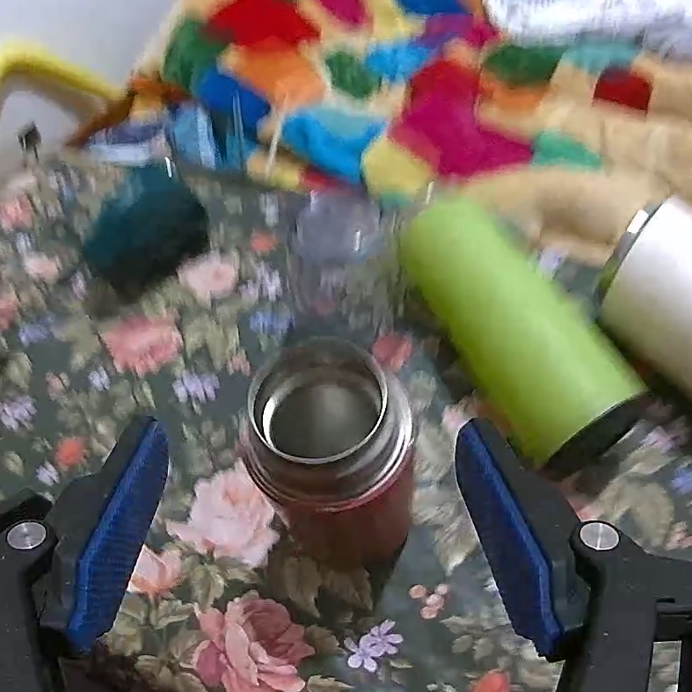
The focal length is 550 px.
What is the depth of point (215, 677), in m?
0.213
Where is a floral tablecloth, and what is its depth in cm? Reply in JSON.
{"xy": [279, 644], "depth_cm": 22.1}
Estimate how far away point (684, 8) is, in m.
0.657
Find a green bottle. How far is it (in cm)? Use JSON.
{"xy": [506, 328], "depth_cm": 25.5}
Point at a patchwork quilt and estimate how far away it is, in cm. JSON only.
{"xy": [410, 82], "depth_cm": 72.1}
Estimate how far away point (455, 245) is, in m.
0.292
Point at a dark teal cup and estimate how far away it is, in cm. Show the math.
Pixel: (147, 231)
Opposite edges: (85, 265), (192, 192)
Apparent span = sqrt((192 - 85)^2 + (265 - 192)^2) = 130 px
Actual span ≈ 9.2 cm
Distance = focal length * actual span / apparent span = 550 * 9.2 / 130 = 38.9 cm
